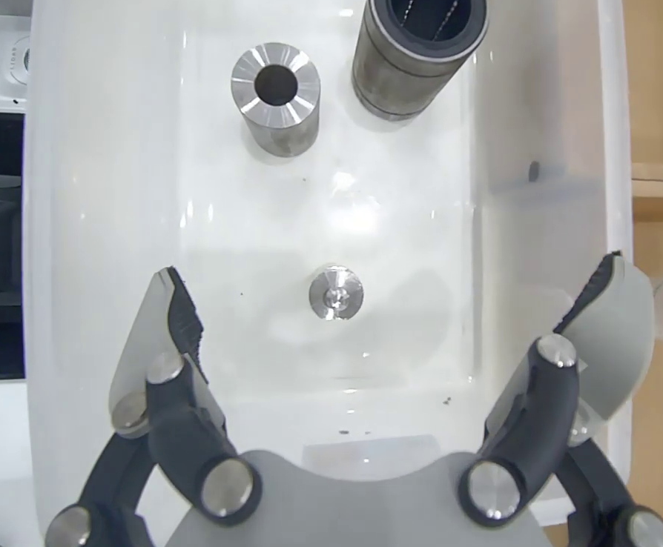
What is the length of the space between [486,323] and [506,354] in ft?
0.073

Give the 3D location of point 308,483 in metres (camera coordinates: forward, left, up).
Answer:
(0.062, 0.004, -0.035)

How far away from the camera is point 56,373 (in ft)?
0.404

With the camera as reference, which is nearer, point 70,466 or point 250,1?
point 70,466

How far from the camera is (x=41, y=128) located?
11.1 cm

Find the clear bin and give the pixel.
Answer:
(101, 163)

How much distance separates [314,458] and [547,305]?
0.509ft

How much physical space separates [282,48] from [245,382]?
0.171 metres

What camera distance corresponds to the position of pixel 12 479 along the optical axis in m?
0.469

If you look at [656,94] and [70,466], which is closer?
[70,466]

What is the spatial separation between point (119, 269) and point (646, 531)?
186 millimetres

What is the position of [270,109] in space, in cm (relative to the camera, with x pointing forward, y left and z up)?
(15.0, 2.7, 7.0)

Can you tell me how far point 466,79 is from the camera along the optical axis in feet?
0.647

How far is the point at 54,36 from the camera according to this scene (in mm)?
111

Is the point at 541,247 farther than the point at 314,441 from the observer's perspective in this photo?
No

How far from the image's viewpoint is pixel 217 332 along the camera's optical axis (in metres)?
0.207

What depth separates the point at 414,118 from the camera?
0.200 m

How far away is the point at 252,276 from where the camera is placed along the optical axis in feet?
0.672
